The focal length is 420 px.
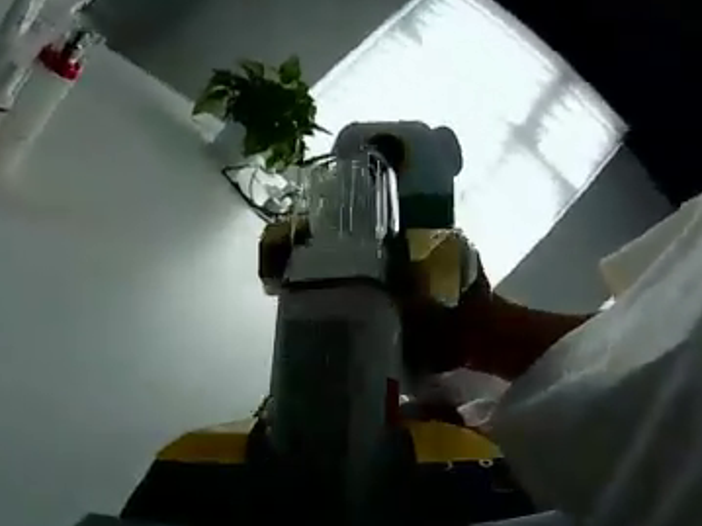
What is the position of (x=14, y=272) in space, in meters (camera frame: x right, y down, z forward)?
(-0.245, 0.013, 0.228)

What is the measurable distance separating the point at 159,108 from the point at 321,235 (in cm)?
114.8

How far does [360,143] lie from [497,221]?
8.687 feet

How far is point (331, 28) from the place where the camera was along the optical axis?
8.463ft

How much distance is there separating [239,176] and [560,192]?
242.1cm

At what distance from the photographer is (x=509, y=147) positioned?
8.698ft

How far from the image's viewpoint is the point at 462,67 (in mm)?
2620

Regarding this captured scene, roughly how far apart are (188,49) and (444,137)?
2999 mm

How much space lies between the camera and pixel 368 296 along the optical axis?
3.92 inches

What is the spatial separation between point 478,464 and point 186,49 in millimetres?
3178

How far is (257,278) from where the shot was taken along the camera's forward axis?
67.1 centimetres

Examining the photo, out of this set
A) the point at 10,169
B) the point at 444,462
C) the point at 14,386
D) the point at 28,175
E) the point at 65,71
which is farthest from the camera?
the point at 28,175

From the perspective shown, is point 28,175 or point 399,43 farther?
point 399,43

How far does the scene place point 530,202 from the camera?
266.9cm

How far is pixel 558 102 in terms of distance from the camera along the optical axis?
2630 mm

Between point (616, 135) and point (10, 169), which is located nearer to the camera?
point (10, 169)

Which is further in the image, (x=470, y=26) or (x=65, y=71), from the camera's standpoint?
(x=470, y=26)

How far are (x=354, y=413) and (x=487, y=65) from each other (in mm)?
3077

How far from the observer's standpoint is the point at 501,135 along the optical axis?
2646 millimetres

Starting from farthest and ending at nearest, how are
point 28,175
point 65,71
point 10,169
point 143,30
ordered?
point 143,30 → point 28,175 → point 10,169 → point 65,71

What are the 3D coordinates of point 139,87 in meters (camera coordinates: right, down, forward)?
(-0.619, -0.512, 1.018)

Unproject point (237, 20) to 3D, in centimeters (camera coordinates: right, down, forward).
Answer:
(-81.0, -175.8, 254.4)

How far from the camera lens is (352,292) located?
99 mm
